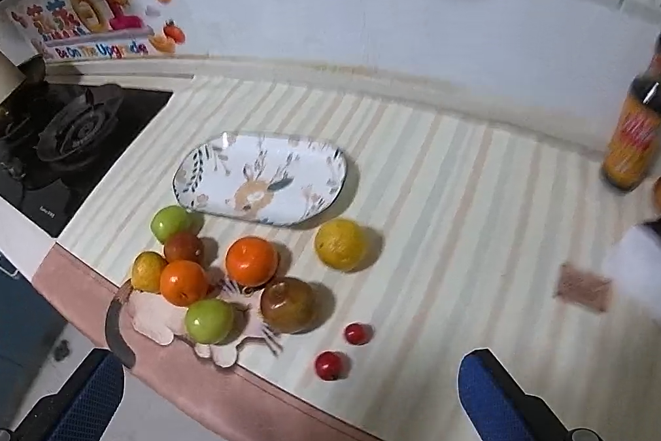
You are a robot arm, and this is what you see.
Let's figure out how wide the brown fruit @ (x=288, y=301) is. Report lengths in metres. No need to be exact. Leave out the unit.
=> 0.06
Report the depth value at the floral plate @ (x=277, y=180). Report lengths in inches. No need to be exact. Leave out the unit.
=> 23
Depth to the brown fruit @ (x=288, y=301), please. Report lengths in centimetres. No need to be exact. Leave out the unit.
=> 44
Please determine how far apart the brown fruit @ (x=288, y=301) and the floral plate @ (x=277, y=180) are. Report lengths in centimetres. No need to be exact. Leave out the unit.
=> 22
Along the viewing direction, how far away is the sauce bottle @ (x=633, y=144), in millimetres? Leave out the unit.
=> 365
